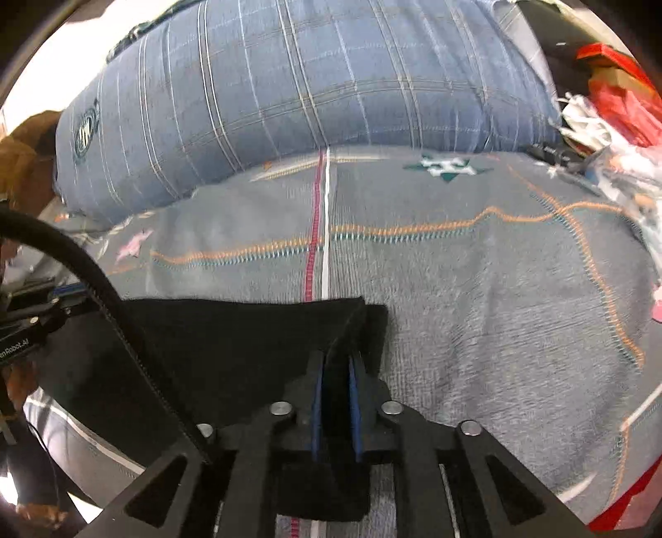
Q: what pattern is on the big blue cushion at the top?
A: plaid with pale lines
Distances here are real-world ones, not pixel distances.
Q: Say how far the spot at (186, 264) is from the spot at (335, 120).
A: 29.5 cm
Q: What depth would a depth sensor at the camera report for the large blue plaid cushion at (298, 104)?
A: 31.0 cm
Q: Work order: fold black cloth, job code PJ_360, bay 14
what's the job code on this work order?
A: The job code is PJ_360.
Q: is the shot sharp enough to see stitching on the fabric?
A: yes, fairly sharp
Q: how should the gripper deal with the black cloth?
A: Pinch a fold firmly and lift slowly so it doesn't drag the bedspread along.
